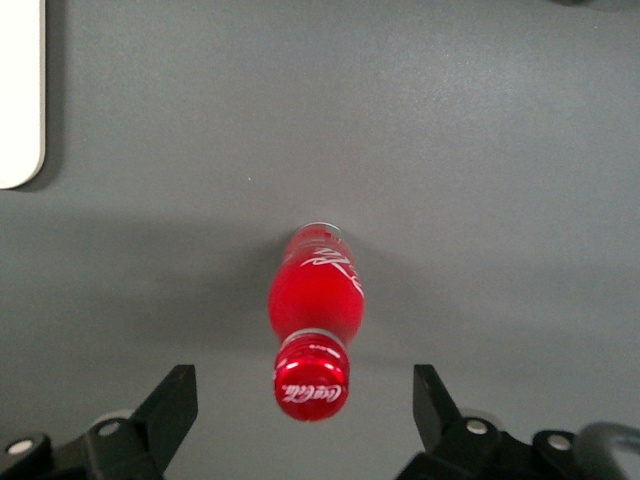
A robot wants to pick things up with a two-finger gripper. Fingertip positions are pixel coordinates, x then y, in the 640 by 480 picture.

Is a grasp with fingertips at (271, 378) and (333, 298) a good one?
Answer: Yes

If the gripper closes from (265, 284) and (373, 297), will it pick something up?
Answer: No

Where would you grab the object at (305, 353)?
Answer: [[253, 347], [372, 346]]

